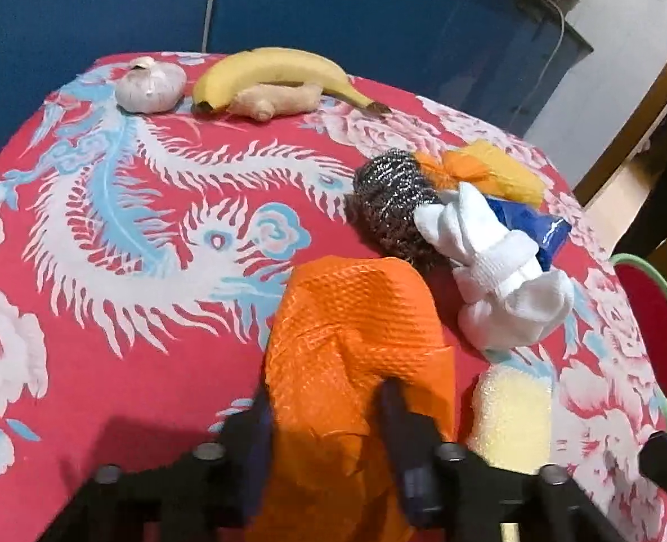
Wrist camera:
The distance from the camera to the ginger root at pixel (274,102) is 0.228 meters.
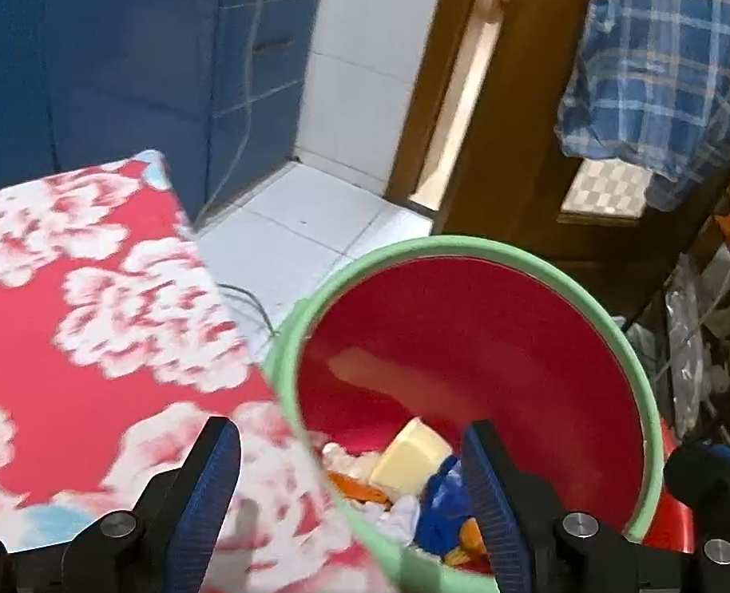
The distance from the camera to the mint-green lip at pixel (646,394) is 0.282 meters.
